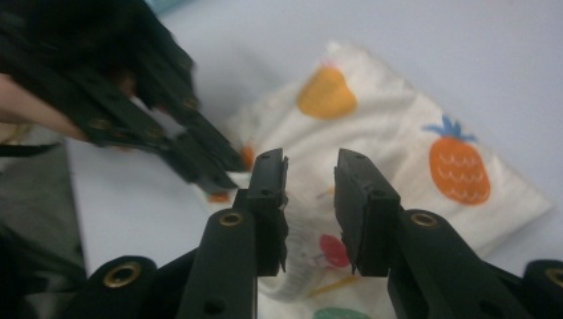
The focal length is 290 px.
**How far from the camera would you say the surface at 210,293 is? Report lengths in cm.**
roughly 5.0 centimetres

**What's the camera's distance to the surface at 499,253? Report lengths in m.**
roughly 0.133 metres

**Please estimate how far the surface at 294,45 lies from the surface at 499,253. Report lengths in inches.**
roughly 8.3 inches

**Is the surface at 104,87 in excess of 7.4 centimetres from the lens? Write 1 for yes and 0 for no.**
1

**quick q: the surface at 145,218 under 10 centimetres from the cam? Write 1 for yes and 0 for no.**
0

